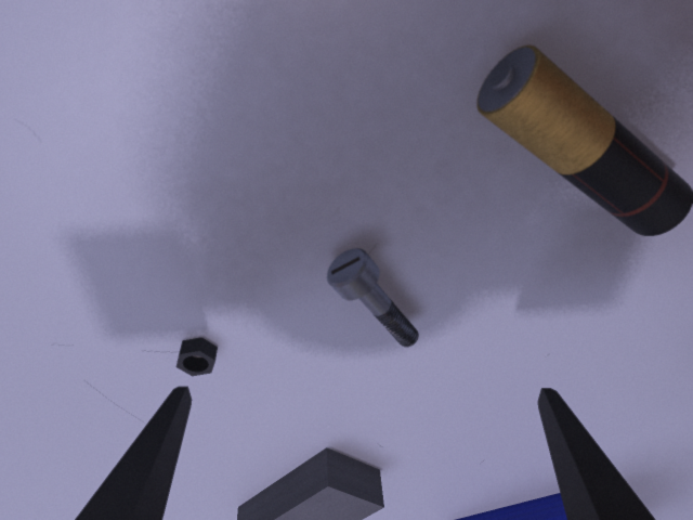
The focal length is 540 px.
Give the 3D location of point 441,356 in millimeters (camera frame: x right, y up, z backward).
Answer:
(28, -28, -158)

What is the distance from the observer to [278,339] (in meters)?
0.149

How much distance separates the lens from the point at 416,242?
0.426ft

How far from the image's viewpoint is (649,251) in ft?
0.448

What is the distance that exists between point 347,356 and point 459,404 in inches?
1.78

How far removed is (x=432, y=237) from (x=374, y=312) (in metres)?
0.023

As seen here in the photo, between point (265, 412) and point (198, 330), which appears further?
point (265, 412)

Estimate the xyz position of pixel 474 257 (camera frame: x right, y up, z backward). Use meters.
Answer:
(0.032, 0.001, -0.134)

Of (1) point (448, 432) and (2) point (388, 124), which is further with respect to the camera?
(1) point (448, 432)

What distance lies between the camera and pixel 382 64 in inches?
3.99

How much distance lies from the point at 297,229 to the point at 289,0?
0.049 meters

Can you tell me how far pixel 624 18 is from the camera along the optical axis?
0.324ft

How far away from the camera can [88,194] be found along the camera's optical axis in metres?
0.116

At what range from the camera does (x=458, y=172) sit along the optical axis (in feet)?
0.387

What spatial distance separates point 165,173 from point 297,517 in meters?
0.133

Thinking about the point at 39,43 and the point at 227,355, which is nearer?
the point at 39,43

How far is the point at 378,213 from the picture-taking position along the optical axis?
0.406ft

